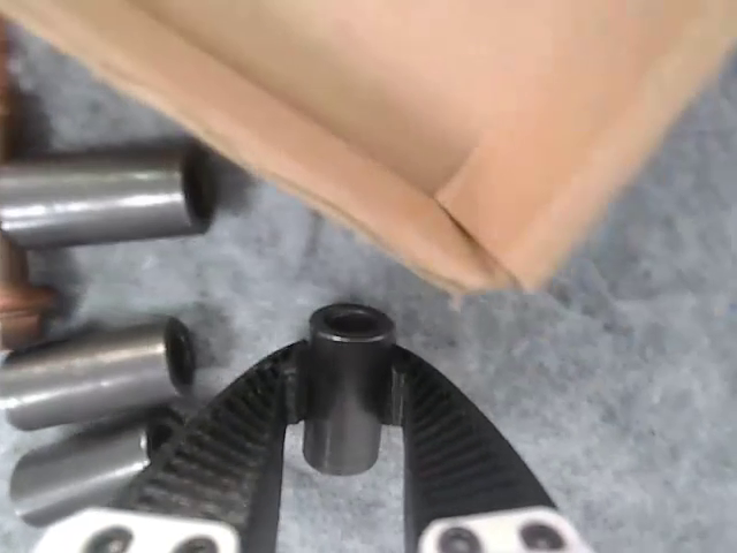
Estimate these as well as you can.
Q1. I want to know how far point (616, 269) is from point (240, 244).
[A] 8.4 centimeters [B] 5.2 centimeters
A1. A

Q2. How much distance lies between point (518, 525) and point (15, 36), point to point?
[A] 82.7 centimeters [B] 12.5 centimeters [C] 23.5 centimeters [D] 44.1 centimeters
A2. B

Q3. camera to point (240, 244) distance pls
[A] 11.2 centimeters [B] 22.3 centimeters [C] 5.7 centimeters
A3. A

Q4. I'd like to know which is nearer the camera: point (15, 36) or point (518, 525).
[A] point (15, 36) [B] point (518, 525)
A4. B

Q5. Distance to point (616, 269) exceeds distance to point (260, 110) by how much?
[A] 3.7 centimeters [B] 1.8 centimeters [C] 0.9 centimeters
A5. A

Q6. what is distance of point (115, 381) to the camera
[A] 5.4 centimeters [B] 10.6 centimeters [C] 2.8 centimeters
A6. B

Q7. From this vantage point, how far off is point (233, 304)?
[A] 11.7 centimeters [B] 54.4 centimeters [C] 25.2 centimeters
A7. A

